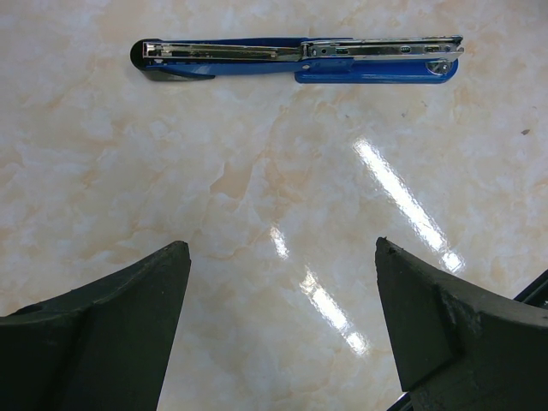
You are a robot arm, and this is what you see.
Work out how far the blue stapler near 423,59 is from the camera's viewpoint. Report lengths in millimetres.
~292 millimetres

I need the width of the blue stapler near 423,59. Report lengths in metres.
~0.035 metres

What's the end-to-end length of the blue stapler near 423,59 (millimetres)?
~278 millimetres

